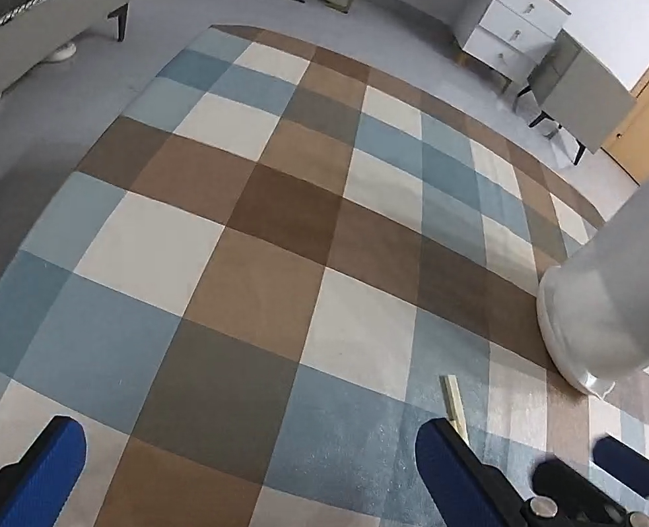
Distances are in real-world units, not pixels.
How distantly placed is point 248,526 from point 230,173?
0.671 feet

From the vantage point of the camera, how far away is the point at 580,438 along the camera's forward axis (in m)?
0.25

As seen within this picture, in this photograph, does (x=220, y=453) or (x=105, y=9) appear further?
(x=105, y=9)

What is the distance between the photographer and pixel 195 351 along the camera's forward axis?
0.18m

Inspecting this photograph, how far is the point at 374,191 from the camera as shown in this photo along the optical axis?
0.30 meters

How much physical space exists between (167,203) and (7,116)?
74.2 centimetres

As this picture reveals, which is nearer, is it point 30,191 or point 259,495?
point 259,495

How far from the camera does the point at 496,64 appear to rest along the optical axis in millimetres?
1588

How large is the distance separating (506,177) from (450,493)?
387 millimetres

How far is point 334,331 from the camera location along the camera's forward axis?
8.52 inches

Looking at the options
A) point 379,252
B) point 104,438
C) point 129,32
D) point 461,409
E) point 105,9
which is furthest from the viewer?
point 129,32

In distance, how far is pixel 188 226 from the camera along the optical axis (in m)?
0.22

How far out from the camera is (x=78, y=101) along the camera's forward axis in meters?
0.71

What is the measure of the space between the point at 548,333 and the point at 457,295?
0.09 m

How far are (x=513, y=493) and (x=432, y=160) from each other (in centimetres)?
32.1

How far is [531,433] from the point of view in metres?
0.23

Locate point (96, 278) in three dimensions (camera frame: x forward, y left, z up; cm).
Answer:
(18.1, 11.4, -0.6)

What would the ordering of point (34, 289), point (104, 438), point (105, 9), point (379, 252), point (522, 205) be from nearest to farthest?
1. point (104, 438)
2. point (34, 289)
3. point (379, 252)
4. point (522, 205)
5. point (105, 9)

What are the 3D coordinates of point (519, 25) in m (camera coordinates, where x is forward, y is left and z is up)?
(1.405, -0.892, 1.043)

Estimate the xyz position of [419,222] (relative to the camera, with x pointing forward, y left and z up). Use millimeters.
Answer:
(296, -71, 31)

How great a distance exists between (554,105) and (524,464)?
1741mm

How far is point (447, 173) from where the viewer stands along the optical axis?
354mm

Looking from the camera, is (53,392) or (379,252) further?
(379,252)
